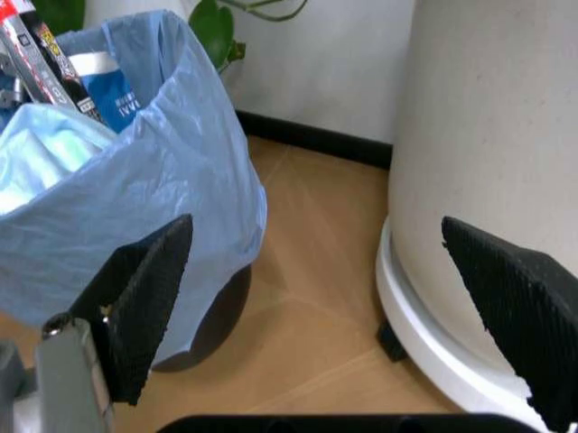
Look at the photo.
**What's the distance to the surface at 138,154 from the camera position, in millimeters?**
198 millimeters

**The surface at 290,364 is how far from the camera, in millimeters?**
511 millimeters

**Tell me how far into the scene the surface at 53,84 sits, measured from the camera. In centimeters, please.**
25.6 centimeters

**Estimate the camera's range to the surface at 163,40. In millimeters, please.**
303 millimeters

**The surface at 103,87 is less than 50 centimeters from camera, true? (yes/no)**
Yes

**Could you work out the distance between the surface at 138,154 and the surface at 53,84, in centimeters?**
13.3 centimeters

